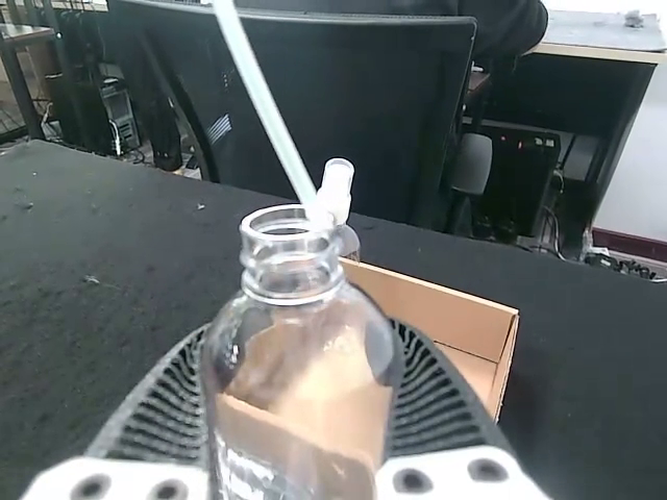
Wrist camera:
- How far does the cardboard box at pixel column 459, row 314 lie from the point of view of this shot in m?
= 0.33
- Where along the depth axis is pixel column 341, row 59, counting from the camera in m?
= 0.55
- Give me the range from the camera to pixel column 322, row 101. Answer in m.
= 0.59
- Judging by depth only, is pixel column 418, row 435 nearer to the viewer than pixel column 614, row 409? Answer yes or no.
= Yes.
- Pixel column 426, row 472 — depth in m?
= 0.08
